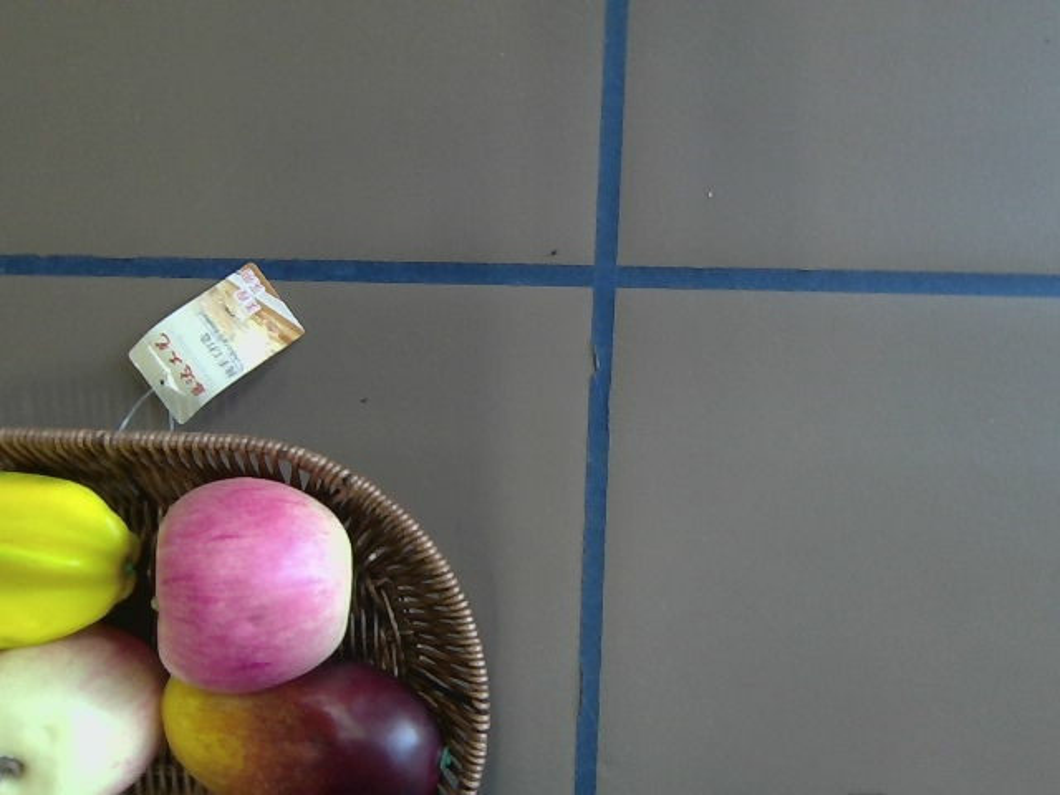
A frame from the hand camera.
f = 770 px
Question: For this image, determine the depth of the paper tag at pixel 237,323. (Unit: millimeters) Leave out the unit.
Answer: 352

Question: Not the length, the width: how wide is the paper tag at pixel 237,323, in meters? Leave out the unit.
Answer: 0.042

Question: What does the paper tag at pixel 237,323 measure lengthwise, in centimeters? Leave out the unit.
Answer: 7.2

